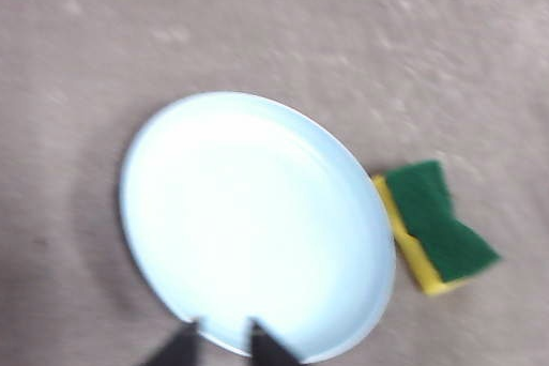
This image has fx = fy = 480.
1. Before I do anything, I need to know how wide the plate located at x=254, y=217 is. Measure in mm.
203
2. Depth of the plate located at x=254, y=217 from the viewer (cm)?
35
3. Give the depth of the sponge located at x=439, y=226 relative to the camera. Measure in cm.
38
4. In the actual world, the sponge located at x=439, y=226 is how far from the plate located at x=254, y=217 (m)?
0.15
